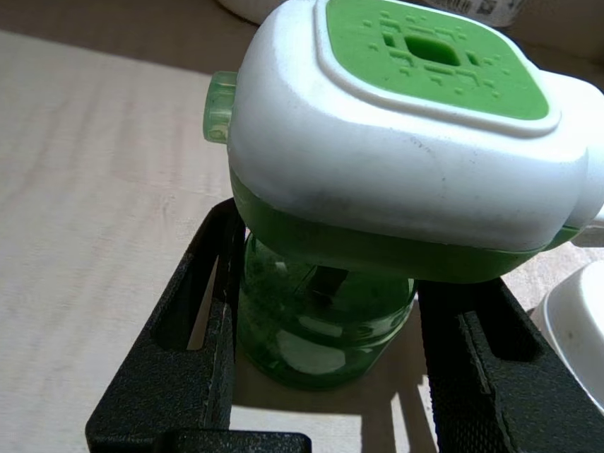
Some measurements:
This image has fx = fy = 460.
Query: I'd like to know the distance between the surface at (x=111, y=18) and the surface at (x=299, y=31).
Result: About 19.1 centimeters.
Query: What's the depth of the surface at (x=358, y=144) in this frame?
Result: About 6.1 centimeters.
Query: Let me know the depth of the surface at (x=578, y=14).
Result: About 32.9 centimeters.
